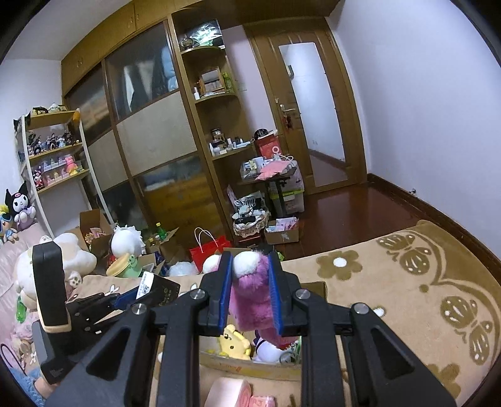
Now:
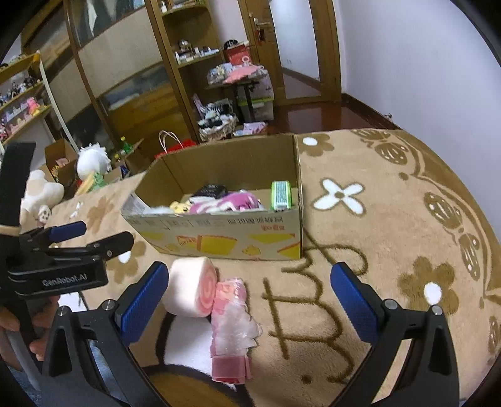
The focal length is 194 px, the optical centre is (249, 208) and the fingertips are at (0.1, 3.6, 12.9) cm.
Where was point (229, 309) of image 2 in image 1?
out of view
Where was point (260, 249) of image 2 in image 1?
[289, 376]
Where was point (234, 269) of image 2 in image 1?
[266, 387]
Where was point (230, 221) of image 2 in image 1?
[268, 365]
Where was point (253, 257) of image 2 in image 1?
[283, 379]
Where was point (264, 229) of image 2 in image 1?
[294, 370]
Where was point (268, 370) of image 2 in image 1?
out of view
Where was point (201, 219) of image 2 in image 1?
[244, 362]
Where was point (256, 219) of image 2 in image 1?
[289, 366]
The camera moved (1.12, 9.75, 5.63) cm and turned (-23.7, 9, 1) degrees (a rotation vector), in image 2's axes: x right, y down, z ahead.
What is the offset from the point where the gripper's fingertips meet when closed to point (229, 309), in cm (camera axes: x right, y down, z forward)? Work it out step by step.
Match in image 1: out of view, so can't triangulate
Depth ≈ 19.7 cm
Right of the camera ≈ -2.3 cm
Down from the camera ≈ 11.5 cm
From the fingertips = (right, down, depth) − fingertips = (-2.3, 11.5, 19.7) − (0.1, 3.6, 12.9) = (-2.4, 7.9, 6.8) cm
Between the fingers? no
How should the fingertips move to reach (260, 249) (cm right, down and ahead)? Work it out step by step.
Match in image 1: (289, 376)
Lens distortion: too large to triangulate
Depth ≈ 23.9 cm
Right of the camera ≈ 1.3 cm
Down from the camera ≈ 5.2 cm
From the fingertips = (right, down, depth) − fingertips = (1.3, 5.2, 23.9) − (0.1, 3.6, 12.9) = (1.2, 1.6, 11.0) cm
Between the fingers? no
